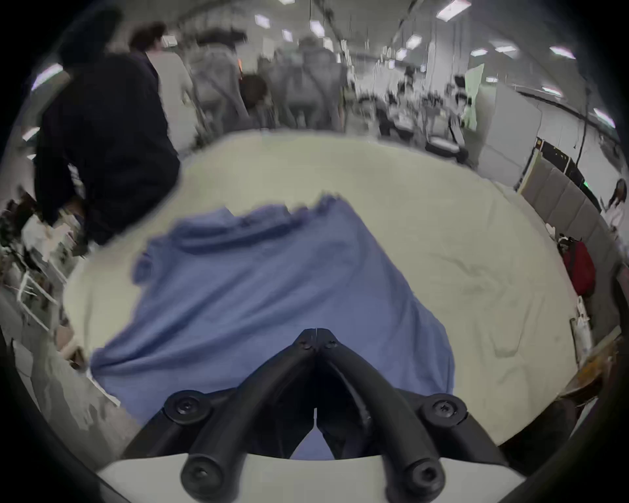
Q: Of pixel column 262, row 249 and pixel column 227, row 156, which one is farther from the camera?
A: Pixel column 227, row 156.
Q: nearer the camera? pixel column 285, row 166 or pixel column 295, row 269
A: Pixel column 295, row 269.
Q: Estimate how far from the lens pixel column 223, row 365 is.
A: 17.4 centimetres.
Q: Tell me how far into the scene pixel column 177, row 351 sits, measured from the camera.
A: 16.9 centimetres.
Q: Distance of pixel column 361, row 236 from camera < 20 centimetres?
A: No.
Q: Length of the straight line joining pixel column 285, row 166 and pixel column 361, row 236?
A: 35.0 centimetres.
